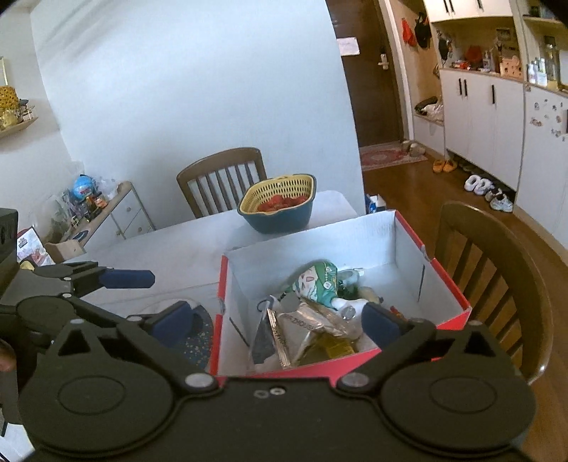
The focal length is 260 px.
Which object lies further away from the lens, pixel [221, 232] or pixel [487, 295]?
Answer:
pixel [221, 232]
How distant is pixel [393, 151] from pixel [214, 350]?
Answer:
118.7 inches
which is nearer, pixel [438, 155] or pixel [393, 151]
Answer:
pixel [438, 155]
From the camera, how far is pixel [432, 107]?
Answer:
84.9 inches
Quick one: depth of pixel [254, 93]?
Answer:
46.3 inches
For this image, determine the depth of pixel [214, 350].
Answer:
10.7 inches
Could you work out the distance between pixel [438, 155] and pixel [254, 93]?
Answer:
84.4 inches
